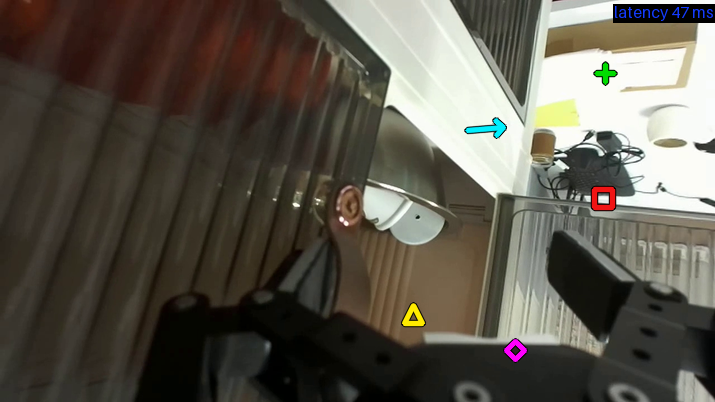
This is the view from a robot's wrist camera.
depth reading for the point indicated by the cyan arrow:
31.7 cm
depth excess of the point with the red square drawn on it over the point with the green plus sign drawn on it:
134.7 cm
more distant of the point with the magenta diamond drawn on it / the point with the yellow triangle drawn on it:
The point with the yellow triangle drawn on it
